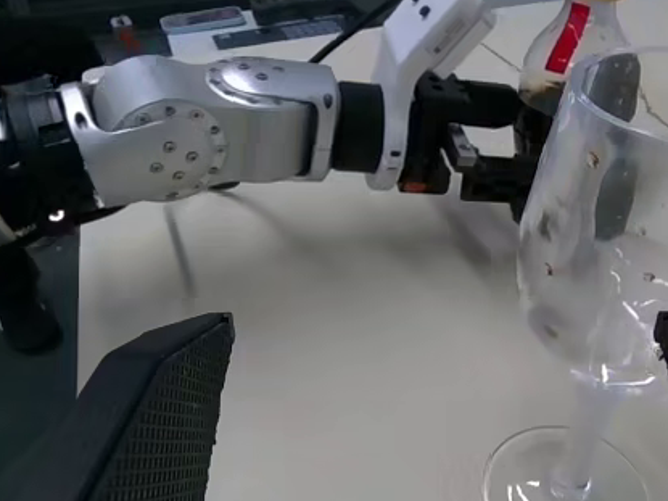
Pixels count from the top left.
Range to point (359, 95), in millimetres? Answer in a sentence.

The distance from the camera to point (359, 95) is 327 mm.

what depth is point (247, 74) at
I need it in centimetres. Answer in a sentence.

Relative to the camera, point (247, 74) sits at a depth of 31.1 cm.

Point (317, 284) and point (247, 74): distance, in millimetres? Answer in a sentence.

The distance from point (317, 284) to point (247, 74) is 127 mm.

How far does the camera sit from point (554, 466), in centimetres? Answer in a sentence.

Point (554, 466) is at a depth of 26.5 cm.

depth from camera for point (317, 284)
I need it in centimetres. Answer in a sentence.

Point (317, 284) appears at a camera distance of 37.5 cm.

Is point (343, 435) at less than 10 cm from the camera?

No

